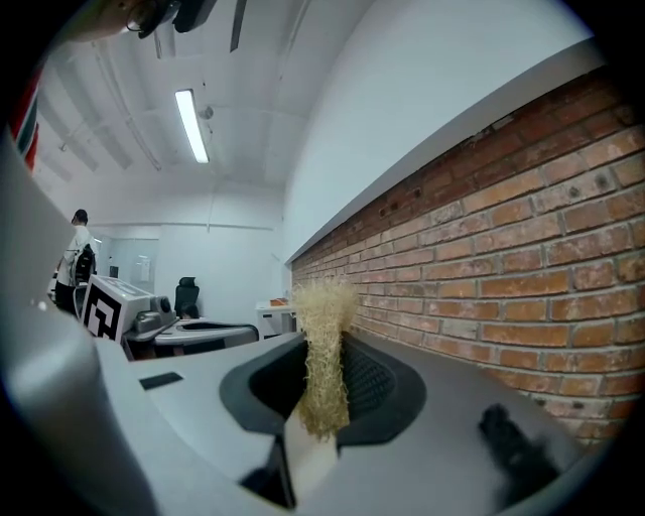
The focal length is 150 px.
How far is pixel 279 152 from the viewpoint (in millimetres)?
2211

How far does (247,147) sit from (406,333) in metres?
3.126

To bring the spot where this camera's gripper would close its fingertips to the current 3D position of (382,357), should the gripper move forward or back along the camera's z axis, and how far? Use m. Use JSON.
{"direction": "back", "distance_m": 0.046}

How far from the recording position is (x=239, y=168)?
2561mm

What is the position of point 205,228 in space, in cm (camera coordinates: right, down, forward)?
(-229.6, -57.3, 246.9)

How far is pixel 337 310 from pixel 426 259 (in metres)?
0.504

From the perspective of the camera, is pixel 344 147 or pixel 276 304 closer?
pixel 344 147

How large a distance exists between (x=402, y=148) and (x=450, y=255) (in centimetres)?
36.3

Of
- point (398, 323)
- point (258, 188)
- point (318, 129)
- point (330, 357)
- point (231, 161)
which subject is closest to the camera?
point (330, 357)

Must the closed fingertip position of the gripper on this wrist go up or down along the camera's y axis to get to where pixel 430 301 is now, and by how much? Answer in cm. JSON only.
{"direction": "down", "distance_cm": 9.4}

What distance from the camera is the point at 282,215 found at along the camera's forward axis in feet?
10.101

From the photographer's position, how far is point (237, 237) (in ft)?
8.826

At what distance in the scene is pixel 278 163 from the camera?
2.466 meters

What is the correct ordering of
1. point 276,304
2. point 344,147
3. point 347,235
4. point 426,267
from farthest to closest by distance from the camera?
1. point 276,304
2. point 347,235
3. point 344,147
4. point 426,267

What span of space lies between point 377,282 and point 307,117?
2.215m

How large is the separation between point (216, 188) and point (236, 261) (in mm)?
1616

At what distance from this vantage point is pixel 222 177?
2.681 meters

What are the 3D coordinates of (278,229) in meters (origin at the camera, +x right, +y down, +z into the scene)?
(-0.937, -0.589, 3.022)

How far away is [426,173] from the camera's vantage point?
0.450 metres

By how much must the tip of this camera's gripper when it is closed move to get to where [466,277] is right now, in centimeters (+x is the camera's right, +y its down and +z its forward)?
(40.9, 0.3, 23.1)

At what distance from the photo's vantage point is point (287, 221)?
2469mm

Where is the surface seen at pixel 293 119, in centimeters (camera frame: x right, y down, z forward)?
(-41.0, -186.1, 160.5)

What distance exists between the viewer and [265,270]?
110.50 inches

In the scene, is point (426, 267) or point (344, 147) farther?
point (344, 147)

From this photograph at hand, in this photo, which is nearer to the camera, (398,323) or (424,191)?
(424,191)

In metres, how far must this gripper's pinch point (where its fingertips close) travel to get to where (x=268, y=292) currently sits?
2.919

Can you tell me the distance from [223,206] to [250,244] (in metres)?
0.989
